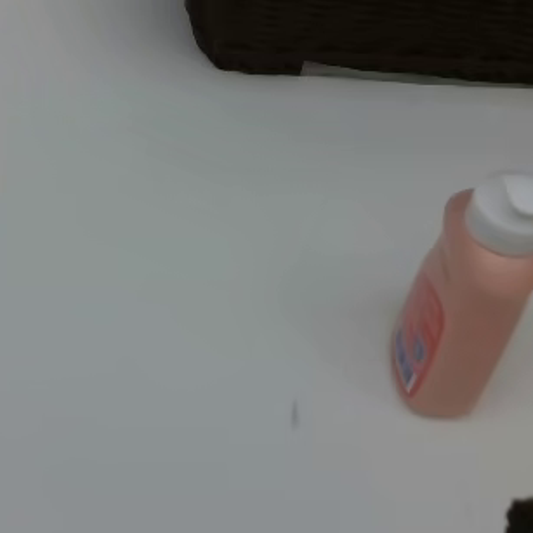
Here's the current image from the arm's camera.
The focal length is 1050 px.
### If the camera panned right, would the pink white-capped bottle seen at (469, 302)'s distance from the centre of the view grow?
no

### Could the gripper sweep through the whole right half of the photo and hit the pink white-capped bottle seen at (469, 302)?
yes

